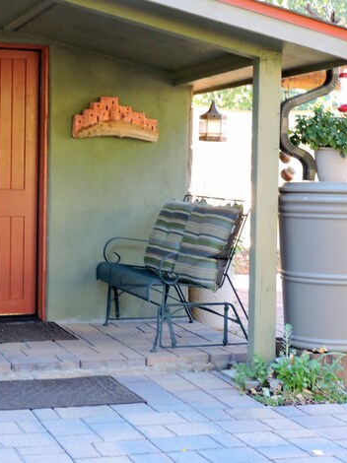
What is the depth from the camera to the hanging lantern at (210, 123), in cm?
732.0
